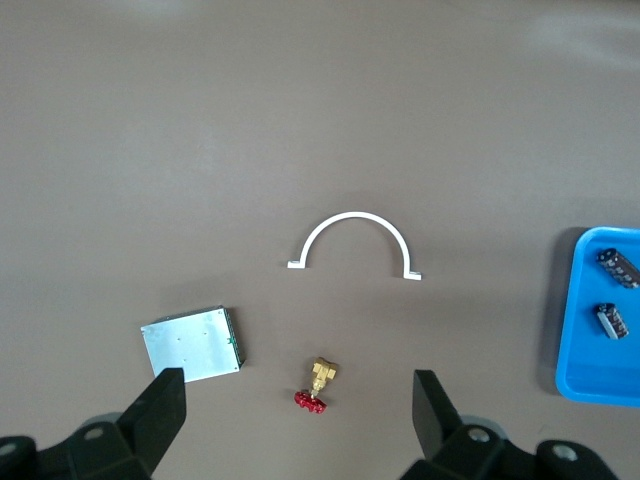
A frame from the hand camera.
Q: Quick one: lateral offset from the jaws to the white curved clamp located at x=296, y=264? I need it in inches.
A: 1.2 inches to the left.
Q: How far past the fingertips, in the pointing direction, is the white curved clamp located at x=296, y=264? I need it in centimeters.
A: Approximately 41.1 centimeters.
